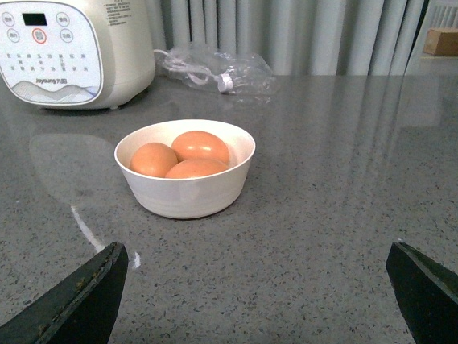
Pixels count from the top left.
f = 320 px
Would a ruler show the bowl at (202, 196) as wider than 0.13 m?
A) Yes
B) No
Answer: B
